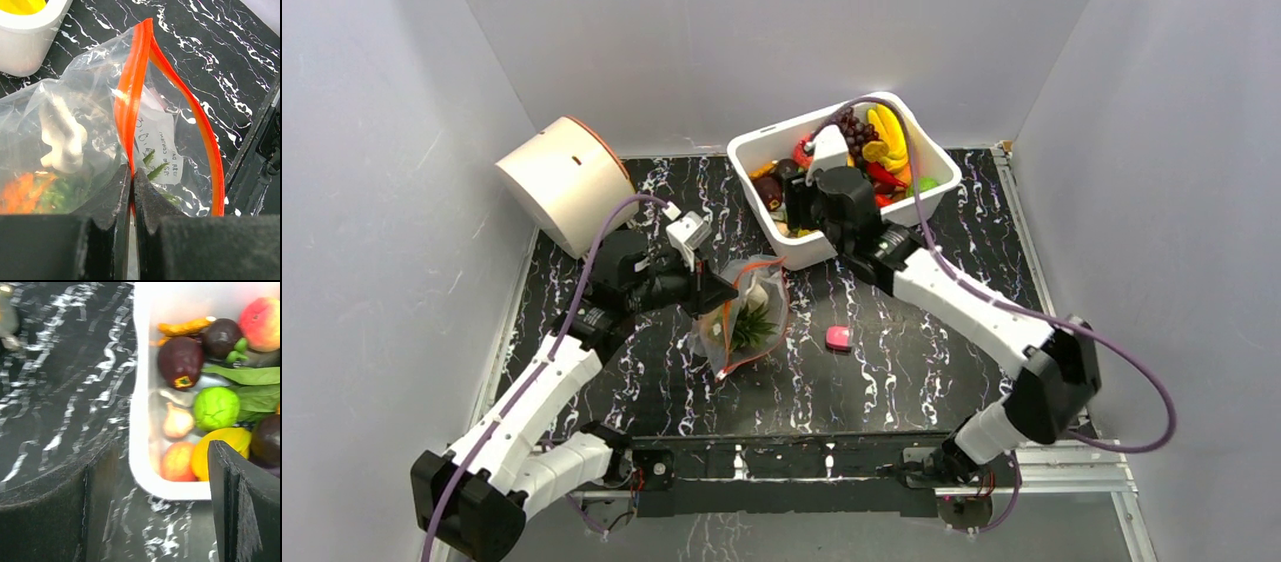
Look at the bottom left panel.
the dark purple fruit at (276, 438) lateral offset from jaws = right by 12.9 cm
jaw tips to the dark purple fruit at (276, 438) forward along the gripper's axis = 10.6 cm
